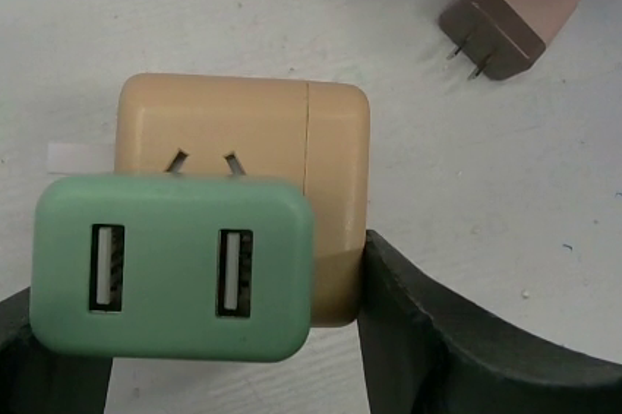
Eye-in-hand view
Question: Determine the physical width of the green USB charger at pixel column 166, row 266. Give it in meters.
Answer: Roughly 0.026 m

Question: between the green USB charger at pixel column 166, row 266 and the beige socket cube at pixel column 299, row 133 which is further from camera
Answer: The beige socket cube

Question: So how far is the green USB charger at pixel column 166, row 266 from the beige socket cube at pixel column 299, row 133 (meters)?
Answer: Roughly 0.055 m

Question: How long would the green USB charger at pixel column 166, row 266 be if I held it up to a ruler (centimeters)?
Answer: Roughly 4.0 cm

